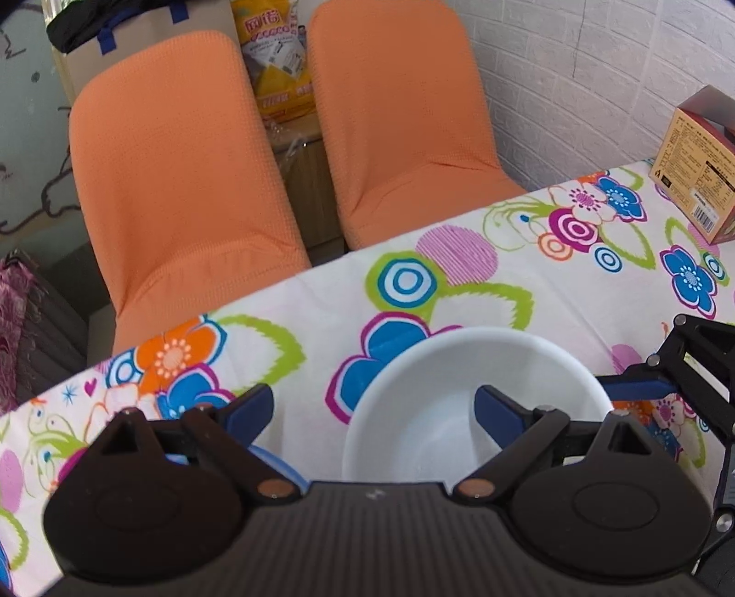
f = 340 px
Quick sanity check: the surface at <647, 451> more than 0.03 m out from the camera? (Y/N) Y
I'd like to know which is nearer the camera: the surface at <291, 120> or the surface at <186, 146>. the surface at <186, 146>
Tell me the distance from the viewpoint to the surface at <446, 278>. about 0.220 m
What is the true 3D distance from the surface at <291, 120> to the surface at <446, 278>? about 0.796 m
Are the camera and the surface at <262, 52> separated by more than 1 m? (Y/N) N
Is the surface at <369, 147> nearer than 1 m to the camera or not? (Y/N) Y
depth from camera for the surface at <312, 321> about 0.203 m
